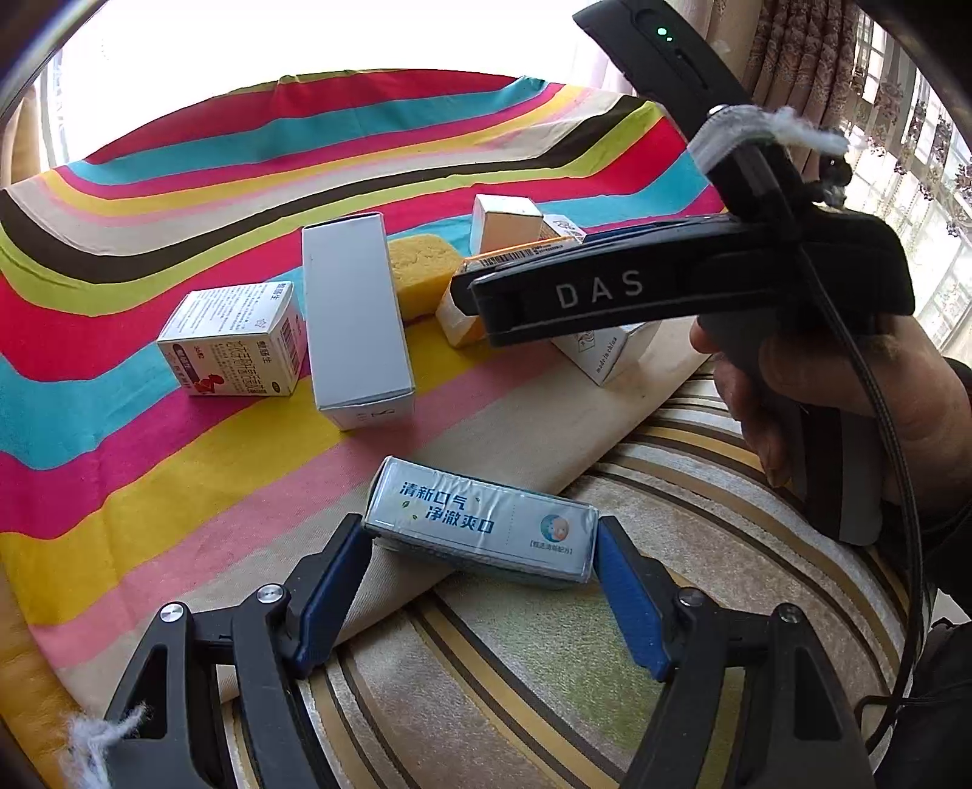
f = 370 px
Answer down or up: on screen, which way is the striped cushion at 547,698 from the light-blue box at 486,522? Down.
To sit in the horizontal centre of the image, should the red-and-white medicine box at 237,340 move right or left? Right.
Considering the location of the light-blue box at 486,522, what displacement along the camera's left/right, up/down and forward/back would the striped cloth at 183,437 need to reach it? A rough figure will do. Right: 6 inches, down: 1 inch and back: 1 inch.
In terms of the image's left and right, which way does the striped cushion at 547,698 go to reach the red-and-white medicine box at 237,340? Left.
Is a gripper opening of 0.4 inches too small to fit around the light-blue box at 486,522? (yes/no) Yes.
